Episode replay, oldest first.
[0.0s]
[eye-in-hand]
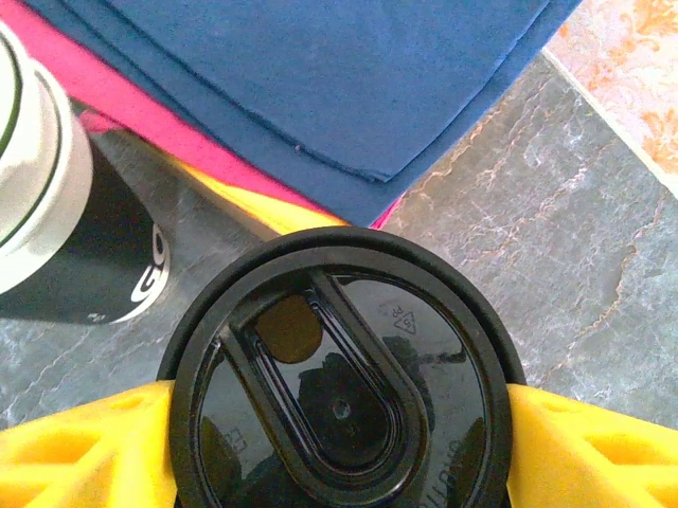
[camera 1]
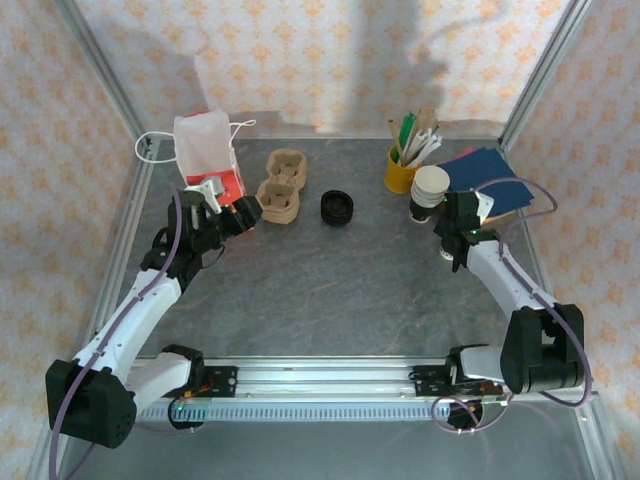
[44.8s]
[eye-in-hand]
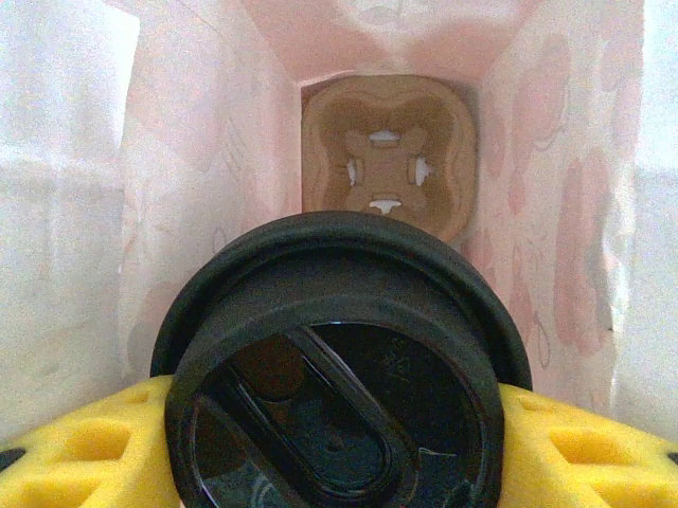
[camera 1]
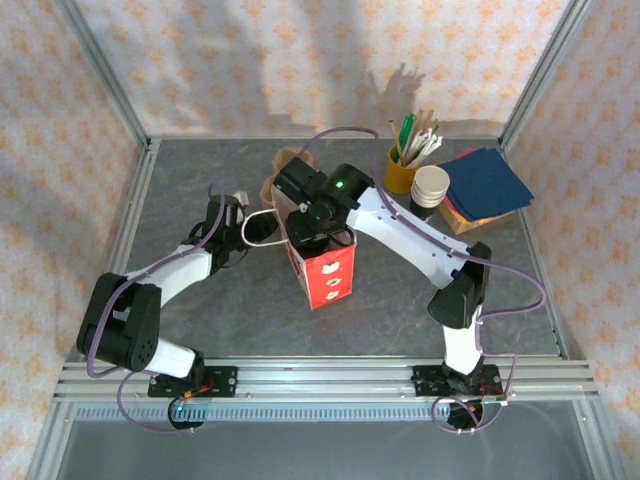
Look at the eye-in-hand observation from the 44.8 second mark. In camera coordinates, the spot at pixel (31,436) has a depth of 68 millimeters.
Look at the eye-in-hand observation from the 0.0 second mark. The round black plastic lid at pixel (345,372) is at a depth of 90 millimeters.
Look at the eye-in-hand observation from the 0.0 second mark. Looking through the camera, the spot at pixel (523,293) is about 217 millimeters away.
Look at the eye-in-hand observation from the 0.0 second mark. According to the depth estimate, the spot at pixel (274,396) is 86 millimeters from the camera.
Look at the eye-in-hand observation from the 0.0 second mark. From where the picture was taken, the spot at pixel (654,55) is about 262 millimeters away.
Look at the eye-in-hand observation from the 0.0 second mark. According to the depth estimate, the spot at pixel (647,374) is 205 millimeters from the camera.
